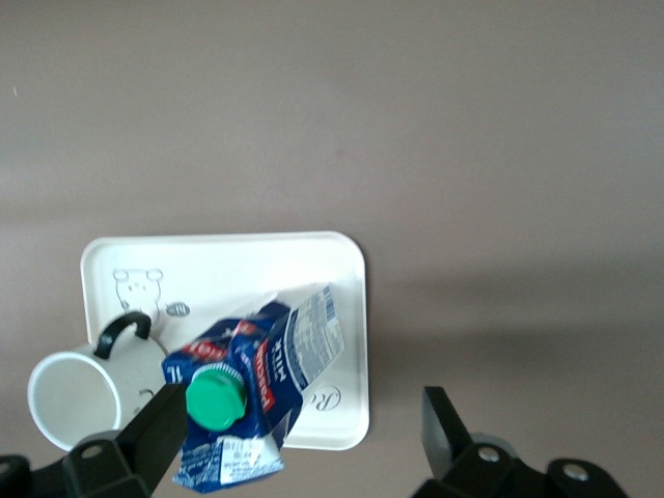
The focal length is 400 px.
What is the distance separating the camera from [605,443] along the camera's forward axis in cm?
36.5

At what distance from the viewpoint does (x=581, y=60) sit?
0.336 m

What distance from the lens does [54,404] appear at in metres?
0.383

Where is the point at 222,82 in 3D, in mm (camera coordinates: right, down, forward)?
(-110, -165, 392)

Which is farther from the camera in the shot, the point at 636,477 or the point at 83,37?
the point at 83,37

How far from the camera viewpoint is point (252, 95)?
0.388 m

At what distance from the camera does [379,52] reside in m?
0.364

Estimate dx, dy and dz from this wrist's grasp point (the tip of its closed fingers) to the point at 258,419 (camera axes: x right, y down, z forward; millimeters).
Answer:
(-29, 28, 44)

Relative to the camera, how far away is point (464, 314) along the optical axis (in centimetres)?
37.5

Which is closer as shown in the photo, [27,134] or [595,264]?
[595,264]

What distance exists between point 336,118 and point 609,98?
9.20 inches

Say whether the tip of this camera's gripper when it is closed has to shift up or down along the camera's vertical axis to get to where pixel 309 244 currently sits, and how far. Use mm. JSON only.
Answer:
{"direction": "up", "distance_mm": 66}

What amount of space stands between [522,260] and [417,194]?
4.40 inches

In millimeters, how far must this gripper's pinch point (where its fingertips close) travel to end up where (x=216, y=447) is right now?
90

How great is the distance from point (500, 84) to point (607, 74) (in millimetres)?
85

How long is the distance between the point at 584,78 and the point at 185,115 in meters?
0.369

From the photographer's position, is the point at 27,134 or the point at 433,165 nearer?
the point at 433,165

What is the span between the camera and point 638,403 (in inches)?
14.04

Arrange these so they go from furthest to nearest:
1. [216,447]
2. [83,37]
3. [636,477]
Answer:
[83,37] → [636,477] → [216,447]

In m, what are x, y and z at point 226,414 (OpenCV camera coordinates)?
(-0.056, 0.085, 0.207)

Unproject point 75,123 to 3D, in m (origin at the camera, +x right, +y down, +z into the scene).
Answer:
(-0.278, -0.136, 0.426)

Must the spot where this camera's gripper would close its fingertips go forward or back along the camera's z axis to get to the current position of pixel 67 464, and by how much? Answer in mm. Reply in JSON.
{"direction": "back", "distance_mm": 62}

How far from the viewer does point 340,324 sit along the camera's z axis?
394 mm

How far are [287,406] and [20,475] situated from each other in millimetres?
189

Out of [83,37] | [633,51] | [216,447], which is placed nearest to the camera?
[216,447]

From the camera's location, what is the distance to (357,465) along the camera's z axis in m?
0.410

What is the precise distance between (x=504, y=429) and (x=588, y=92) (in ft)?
1.023
